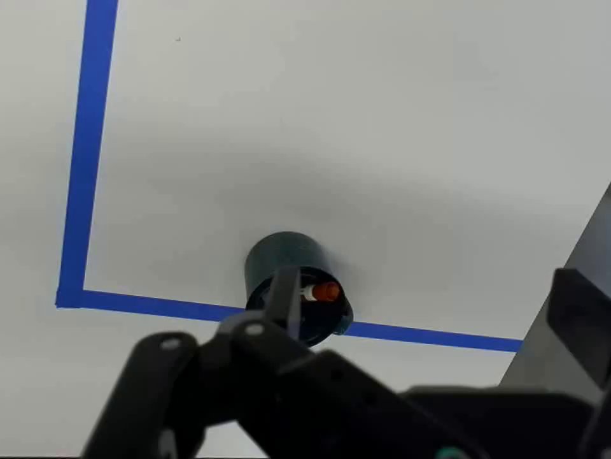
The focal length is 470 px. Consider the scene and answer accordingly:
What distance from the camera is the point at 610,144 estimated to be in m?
0.559

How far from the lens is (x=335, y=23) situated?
448 mm

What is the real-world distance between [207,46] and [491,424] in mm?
428

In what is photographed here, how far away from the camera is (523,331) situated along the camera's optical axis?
681 mm

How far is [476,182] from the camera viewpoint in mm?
551

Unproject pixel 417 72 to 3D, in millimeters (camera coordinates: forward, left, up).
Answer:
(481, -117, 164)

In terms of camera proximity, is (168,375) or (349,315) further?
(349,315)

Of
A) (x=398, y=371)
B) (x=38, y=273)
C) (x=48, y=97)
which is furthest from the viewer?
(x=398, y=371)

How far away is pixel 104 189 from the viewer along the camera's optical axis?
18.97 inches

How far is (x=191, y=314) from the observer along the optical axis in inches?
22.30

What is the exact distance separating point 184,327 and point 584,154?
53.4 centimetres

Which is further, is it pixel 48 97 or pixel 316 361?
pixel 48 97

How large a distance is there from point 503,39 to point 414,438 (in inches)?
19.94

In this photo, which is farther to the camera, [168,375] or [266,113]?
[266,113]

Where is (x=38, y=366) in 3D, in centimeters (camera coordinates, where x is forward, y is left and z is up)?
(56.4, 30.9, -16.0)

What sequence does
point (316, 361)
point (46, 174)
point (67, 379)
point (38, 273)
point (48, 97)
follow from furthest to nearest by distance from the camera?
point (67, 379) → point (38, 273) → point (46, 174) → point (48, 97) → point (316, 361)

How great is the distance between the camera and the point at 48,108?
0.442m

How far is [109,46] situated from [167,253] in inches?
8.41

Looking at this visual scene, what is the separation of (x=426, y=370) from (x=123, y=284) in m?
0.434

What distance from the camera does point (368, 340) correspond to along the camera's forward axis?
2.085 feet

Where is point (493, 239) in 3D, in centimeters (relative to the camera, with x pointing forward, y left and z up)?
(59.4, -24.5, -1.3)

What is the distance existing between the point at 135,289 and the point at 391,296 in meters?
0.313

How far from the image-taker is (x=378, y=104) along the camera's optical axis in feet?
1.605
